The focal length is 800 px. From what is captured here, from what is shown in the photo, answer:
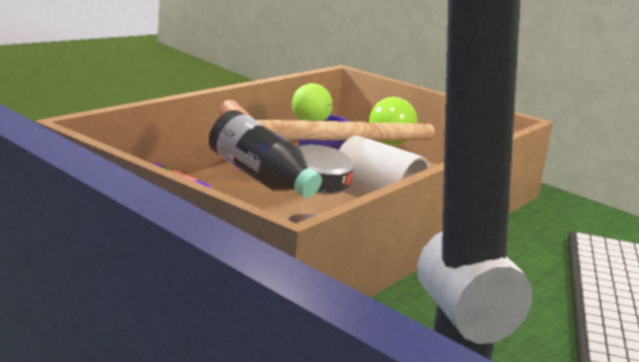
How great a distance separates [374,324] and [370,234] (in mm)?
609

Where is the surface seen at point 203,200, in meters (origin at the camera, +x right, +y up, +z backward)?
(-0.113, -0.018, -0.795)

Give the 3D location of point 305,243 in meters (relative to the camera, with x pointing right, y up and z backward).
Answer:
(-0.012, -0.058, -0.741)

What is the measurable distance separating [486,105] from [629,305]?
421 millimetres

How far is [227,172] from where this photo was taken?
1180 mm

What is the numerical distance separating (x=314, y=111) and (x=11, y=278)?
31.83 inches

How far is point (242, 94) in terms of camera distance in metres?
1.197

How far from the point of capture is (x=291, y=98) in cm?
129.3

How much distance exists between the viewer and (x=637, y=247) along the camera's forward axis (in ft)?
3.365

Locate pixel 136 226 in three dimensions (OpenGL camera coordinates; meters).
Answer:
(-0.063, -0.016, -0.283)

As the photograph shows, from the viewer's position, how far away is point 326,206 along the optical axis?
109.3 centimetres

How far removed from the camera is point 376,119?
1198 millimetres

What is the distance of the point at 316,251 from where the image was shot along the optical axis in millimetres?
760

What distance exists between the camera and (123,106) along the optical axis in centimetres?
103.6

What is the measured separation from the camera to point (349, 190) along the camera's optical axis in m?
1.075
